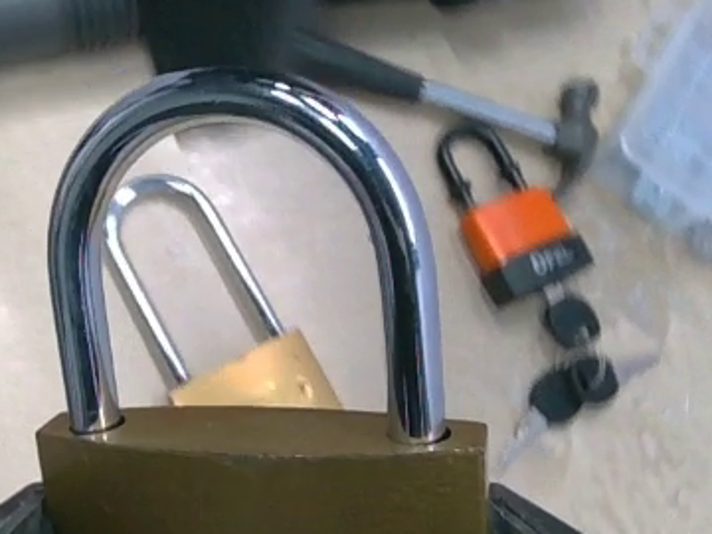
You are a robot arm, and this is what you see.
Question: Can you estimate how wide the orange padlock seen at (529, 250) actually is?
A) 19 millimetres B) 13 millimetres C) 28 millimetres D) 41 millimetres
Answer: D)

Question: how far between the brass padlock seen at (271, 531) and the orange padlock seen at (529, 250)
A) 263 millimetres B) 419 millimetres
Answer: A)

